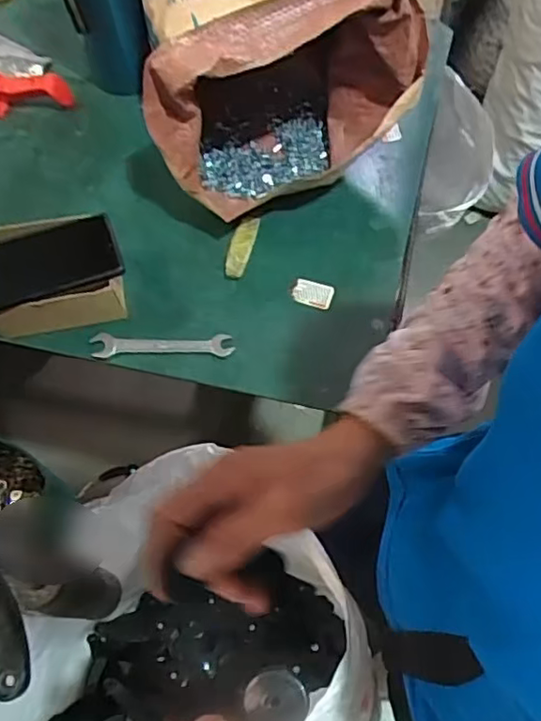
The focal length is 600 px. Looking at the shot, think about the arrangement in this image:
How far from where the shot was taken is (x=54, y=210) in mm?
681

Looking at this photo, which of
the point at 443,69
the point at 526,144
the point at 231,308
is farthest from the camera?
the point at 526,144

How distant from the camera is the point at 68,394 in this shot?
125.2 centimetres

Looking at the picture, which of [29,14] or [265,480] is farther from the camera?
[29,14]

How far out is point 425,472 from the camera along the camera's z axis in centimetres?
44.6

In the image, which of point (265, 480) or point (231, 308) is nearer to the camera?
point (265, 480)

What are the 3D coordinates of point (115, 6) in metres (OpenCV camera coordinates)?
(-0.147, -0.344, 0.670)

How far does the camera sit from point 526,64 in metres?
1.374

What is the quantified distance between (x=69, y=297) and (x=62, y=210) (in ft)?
0.496

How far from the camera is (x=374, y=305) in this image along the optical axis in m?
0.647

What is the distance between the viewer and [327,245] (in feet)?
2.246

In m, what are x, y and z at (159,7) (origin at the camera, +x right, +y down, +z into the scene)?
(-0.097, -0.320, 0.619)

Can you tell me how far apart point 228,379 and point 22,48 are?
0.431m

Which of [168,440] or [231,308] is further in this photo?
[168,440]

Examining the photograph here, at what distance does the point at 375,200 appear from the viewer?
72.0cm

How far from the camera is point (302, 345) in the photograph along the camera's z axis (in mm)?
621

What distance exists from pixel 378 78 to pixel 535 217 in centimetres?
42.2

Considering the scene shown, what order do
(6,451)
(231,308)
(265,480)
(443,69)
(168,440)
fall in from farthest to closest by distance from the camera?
(168,440)
(443,69)
(231,308)
(6,451)
(265,480)

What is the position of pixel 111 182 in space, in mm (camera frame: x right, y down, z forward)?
(-162, -179, 681)

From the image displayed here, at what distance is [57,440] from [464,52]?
69.02 inches

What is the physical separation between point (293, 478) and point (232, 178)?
0.485 metres

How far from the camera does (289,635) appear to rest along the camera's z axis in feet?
2.254

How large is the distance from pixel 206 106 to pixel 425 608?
0.597 metres
